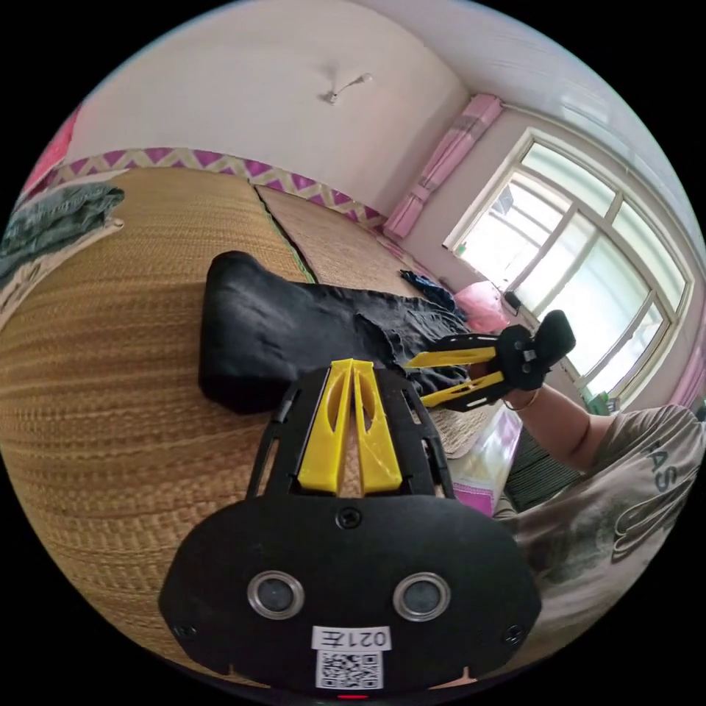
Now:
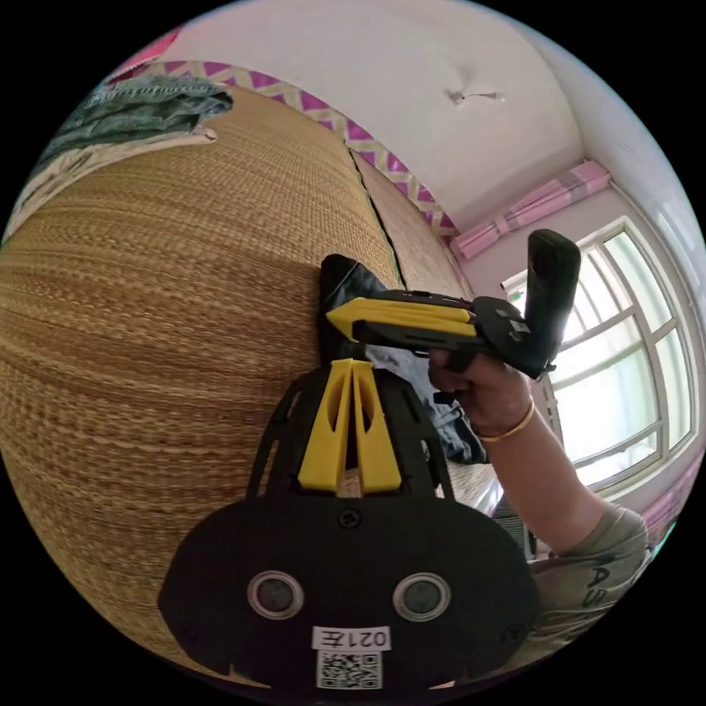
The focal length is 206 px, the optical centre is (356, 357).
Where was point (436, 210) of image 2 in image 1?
[357, 207]
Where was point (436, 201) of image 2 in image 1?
[353, 199]
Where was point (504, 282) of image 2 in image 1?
[445, 241]
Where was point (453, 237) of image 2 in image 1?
[383, 224]
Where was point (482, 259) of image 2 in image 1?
[416, 231]
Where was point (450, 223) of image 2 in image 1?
[374, 212]
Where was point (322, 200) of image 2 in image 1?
[216, 235]
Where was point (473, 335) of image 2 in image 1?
moved
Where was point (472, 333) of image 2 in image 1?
moved
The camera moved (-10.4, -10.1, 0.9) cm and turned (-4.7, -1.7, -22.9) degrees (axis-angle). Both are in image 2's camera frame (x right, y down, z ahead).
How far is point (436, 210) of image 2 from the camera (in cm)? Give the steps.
Match in image 1: (357, 207)
Lens distortion: too large to triangulate
Estimated depth ≈ 164.4 cm
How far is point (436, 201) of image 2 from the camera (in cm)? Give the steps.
Match in image 1: (353, 199)
Lens distortion: too large to triangulate
Estimated depth ≈ 155.6 cm
